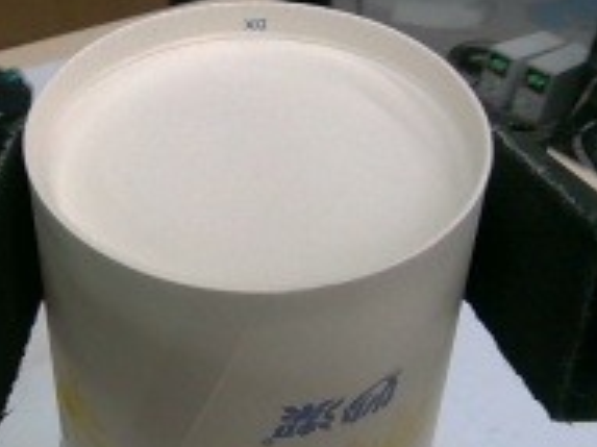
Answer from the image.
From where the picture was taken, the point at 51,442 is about 0.3 meters away.
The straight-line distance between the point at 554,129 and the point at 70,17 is 1.4 meters.
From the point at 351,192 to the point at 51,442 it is 0.3 meters.
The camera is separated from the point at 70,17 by 2.1 meters.
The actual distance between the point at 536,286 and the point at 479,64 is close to 2.0 meters.
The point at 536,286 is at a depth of 0.1 meters.
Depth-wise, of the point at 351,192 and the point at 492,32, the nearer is the point at 351,192.
